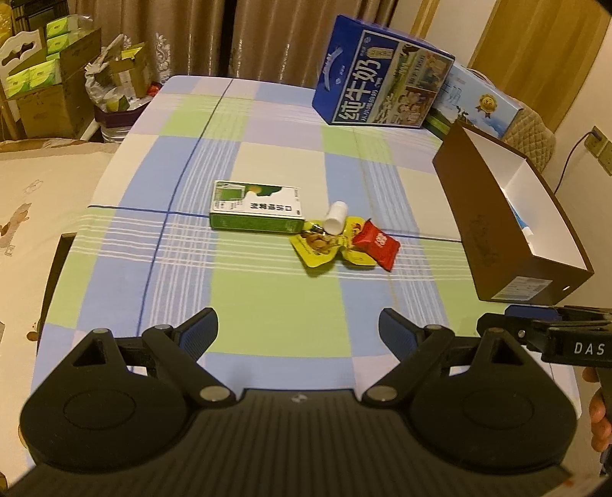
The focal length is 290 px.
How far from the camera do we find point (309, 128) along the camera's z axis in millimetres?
531

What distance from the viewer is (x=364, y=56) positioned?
0.436m

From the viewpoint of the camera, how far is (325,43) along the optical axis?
1.266 meters

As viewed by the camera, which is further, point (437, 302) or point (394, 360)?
point (437, 302)

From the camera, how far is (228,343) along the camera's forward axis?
26.4 cm

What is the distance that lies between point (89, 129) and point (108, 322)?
3.610 ft

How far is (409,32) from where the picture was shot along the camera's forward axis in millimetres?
876

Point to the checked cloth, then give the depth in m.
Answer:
(267, 306), 0.299 m

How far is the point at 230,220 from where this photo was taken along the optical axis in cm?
33.4

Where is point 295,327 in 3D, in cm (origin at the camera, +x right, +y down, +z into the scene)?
(-0.4, 8.8, 29.0)

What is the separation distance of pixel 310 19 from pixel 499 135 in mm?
1171

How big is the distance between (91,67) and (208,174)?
893 millimetres

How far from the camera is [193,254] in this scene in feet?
1.038

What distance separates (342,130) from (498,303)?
1.450 feet

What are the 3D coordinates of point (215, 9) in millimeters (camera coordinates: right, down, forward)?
(-413, -1150, 1014)

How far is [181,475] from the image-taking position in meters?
0.034

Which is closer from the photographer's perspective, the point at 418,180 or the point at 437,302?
the point at 437,302

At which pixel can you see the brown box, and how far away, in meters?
(482, 237), 0.380 meters

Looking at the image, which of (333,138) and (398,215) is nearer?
(398,215)
